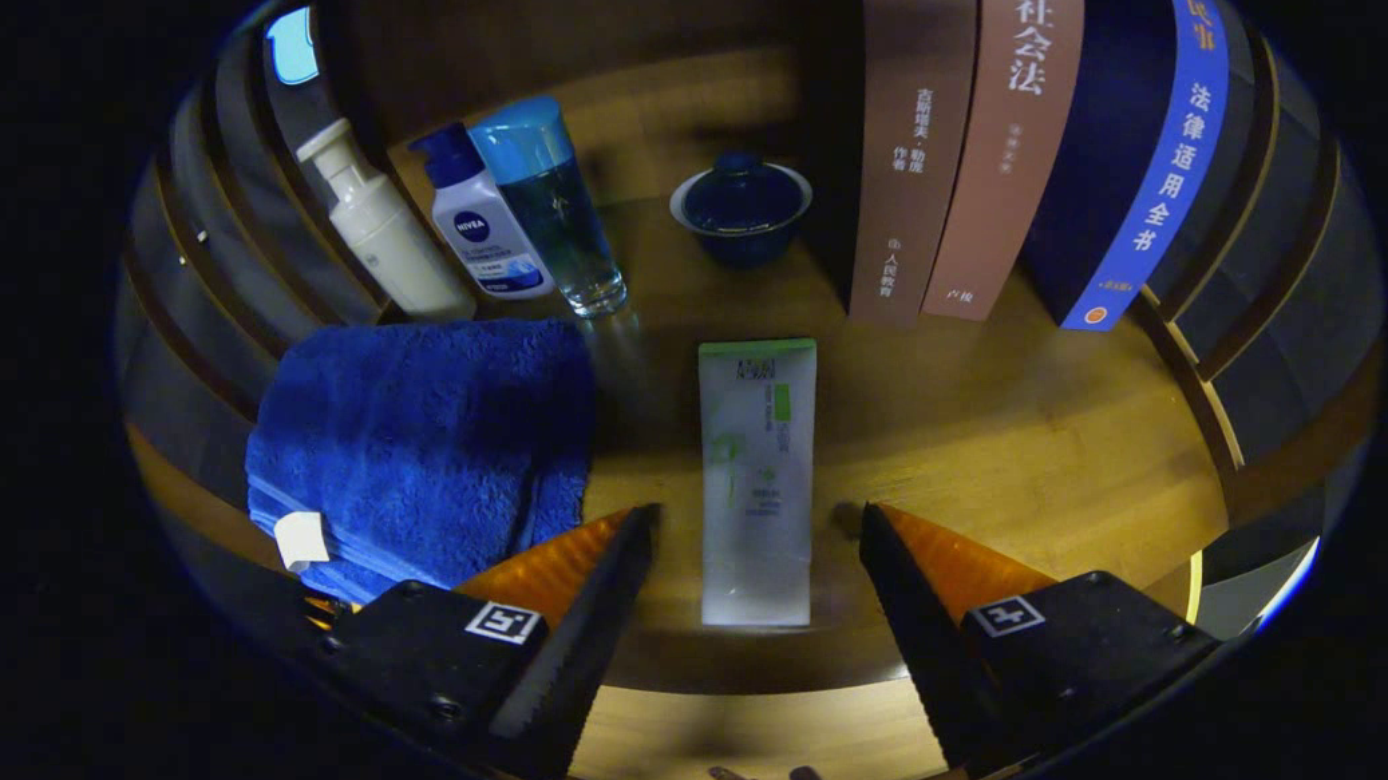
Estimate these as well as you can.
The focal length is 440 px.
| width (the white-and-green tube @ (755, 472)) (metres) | 0.04 |
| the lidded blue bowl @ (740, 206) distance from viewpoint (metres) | 0.20 |
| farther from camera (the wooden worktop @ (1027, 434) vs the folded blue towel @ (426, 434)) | wooden worktop |
